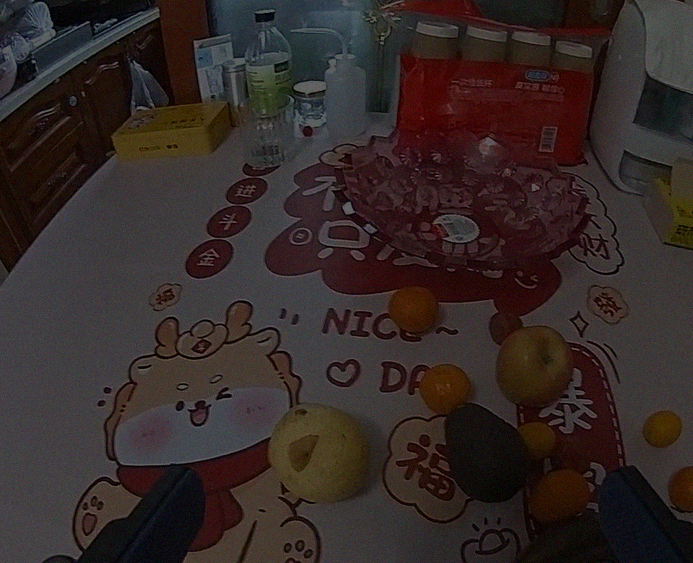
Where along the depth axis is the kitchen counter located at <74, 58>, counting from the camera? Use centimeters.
136.9 centimetres
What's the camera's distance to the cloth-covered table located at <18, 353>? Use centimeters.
42.7 centimetres
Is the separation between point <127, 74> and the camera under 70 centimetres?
No
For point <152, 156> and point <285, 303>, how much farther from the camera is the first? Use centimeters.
24.0 centimetres
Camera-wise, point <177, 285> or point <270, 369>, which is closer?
Point <270, 369>
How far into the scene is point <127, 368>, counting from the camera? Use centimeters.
40.8 centimetres
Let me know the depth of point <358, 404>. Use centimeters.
37.3 centimetres
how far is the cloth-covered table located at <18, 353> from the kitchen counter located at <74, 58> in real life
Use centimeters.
144.8 centimetres
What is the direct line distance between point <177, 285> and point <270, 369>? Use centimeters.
15.9 centimetres
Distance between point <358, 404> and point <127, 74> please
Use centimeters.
190.7 centimetres
